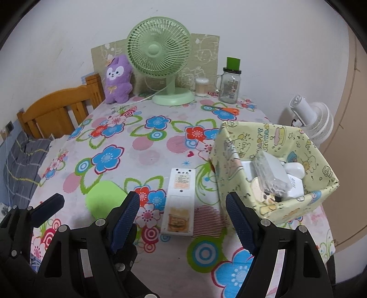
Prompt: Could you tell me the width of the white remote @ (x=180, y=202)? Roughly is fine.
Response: Approximately 44 millimetres.

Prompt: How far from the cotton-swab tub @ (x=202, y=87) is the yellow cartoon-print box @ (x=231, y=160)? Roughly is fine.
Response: Straight line: 471 millimetres.

